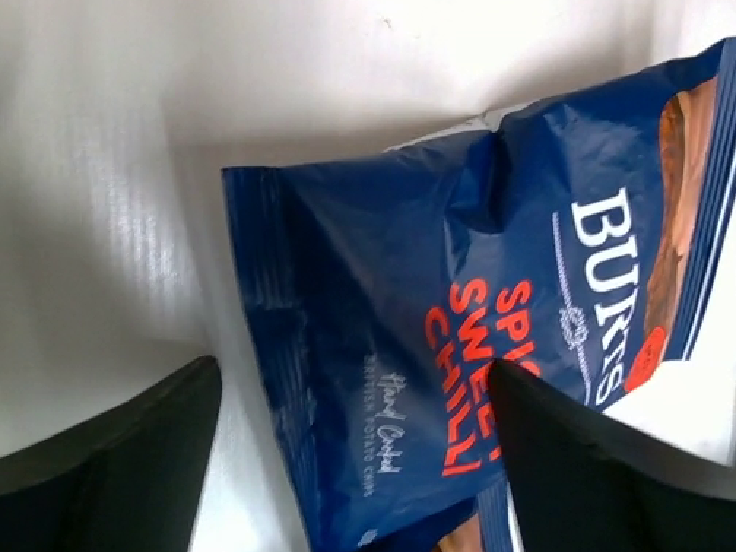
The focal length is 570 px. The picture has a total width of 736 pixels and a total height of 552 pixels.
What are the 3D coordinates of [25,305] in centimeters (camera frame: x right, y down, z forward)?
(-7.6, 0.7, 12.5)

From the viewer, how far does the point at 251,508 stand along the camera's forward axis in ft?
0.546

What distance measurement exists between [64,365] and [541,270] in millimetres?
133

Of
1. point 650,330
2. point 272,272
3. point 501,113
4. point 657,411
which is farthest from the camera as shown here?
point 657,411

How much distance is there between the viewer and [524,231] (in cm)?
16.8

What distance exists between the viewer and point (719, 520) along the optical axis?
5.6 cm

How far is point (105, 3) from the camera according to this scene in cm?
12.2

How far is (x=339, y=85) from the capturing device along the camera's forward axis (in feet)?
0.508

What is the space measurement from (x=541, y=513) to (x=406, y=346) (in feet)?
0.167

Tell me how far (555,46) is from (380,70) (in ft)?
0.234

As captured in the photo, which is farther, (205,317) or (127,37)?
(205,317)

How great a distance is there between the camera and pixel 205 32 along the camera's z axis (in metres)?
0.134

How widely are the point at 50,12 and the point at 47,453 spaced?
8.9 cm

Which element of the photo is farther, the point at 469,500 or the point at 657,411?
the point at 657,411

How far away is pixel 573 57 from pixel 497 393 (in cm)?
12.5

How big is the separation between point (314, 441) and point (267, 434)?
0.092 feet

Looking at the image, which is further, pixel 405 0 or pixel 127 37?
pixel 405 0

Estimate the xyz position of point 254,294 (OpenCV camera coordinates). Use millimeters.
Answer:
(-25, 4, 125)

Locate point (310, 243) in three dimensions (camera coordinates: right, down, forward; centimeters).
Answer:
(-1.2, -0.7, 12.3)

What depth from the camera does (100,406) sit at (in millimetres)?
137

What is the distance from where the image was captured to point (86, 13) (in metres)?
0.121

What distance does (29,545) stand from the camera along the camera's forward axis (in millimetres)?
63

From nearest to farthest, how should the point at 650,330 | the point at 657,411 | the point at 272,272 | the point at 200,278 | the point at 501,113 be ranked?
1. the point at 272,272
2. the point at 200,278
3. the point at 501,113
4. the point at 650,330
5. the point at 657,411
